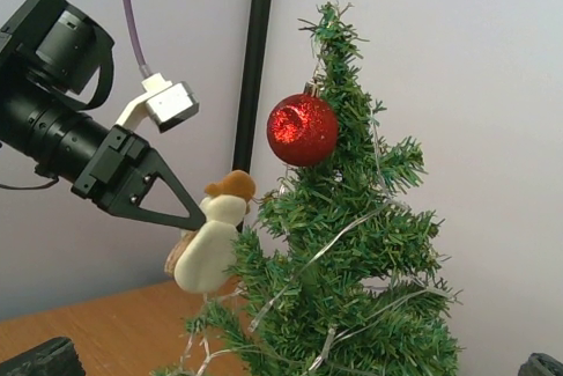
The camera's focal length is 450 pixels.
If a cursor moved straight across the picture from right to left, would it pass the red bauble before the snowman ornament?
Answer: yes
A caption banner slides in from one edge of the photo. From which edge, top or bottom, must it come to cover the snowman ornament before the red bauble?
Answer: bottom
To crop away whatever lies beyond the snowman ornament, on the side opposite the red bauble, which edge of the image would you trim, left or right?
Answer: left
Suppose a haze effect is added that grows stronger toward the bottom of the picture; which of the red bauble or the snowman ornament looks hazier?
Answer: the snowman ornament
